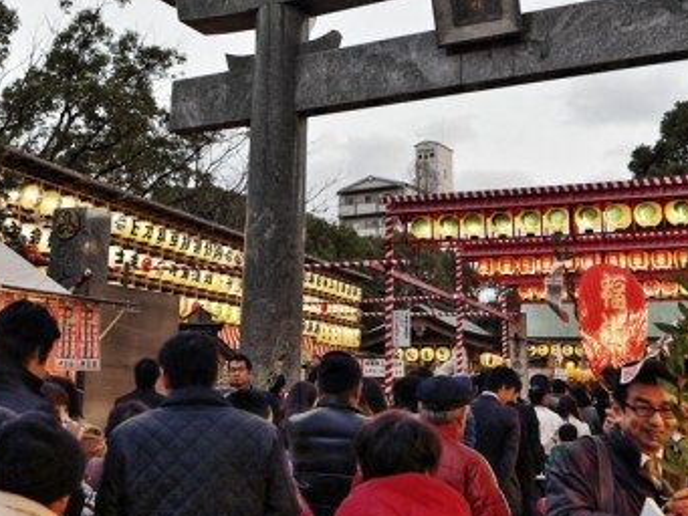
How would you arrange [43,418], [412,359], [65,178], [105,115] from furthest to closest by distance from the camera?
1. [412,359]
2. [105,115]
3. [65,178]
4. [43,418]

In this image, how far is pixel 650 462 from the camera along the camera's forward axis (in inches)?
137

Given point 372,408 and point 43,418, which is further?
point 372,408

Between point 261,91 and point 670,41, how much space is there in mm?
4888

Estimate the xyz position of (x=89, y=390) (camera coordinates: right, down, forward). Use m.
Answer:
(-4.99, 2.58, 16.14)

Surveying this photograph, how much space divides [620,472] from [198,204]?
27.7 metres

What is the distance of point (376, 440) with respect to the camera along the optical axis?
2.59 m

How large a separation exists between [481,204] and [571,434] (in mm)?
12009

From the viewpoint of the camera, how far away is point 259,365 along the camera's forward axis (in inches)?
409

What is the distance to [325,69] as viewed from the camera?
10680 millimetres

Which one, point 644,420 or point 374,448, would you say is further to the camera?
point 644,420

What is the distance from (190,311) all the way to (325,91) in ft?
53.0

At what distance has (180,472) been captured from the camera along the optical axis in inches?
138

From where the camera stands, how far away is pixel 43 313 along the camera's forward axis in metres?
3.91

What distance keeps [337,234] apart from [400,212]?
23.0 m

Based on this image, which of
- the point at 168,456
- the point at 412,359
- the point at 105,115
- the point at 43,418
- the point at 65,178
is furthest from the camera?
the point at 412,359

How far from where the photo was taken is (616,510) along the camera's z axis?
349 centimetres

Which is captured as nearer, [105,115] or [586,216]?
[586,216]

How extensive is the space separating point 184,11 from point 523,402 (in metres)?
6.93

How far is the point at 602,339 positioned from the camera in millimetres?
12617

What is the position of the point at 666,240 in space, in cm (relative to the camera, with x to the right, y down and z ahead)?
(803, -47, 2156)

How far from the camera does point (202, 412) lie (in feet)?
11.9

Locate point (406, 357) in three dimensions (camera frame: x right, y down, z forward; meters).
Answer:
(2.55, 4.12, 35.49)
